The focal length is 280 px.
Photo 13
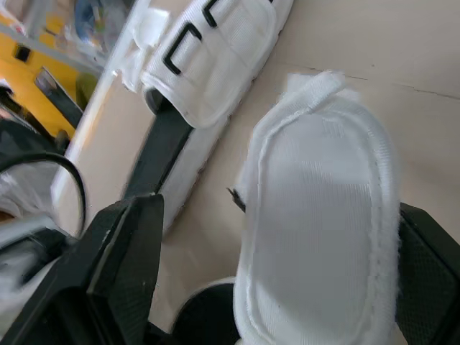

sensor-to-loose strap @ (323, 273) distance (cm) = 8.1
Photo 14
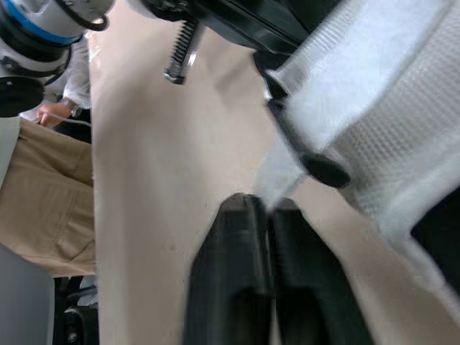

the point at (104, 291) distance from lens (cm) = 20.6
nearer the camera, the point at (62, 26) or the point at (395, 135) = point at (395, 135)
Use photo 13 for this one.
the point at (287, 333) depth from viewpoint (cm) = 8.4
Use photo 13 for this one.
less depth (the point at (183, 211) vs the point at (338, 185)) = point at (338, 185)
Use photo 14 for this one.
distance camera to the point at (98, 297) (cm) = 21.1
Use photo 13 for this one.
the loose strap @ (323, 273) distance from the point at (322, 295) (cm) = 0.6
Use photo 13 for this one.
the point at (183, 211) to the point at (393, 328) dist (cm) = 19.9
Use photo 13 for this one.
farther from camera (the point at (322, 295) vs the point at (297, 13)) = point at (297, 13)
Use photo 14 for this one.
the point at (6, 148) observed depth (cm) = 58.3
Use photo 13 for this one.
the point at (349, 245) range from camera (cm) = 7.8
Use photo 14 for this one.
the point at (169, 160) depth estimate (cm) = 21.2
